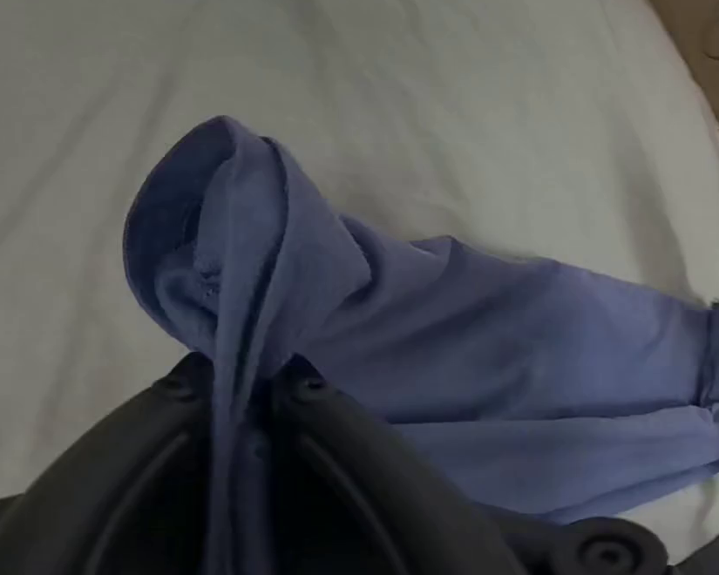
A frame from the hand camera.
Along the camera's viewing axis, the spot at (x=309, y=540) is 3.4 in out.
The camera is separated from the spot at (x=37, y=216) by 6.7 in.
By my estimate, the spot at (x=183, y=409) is 3.5 in from the camera.
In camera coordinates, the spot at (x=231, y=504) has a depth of 3.7 in.
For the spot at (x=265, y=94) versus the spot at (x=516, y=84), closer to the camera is the spot at (x=265, y=94).
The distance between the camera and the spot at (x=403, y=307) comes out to 9.3 in.
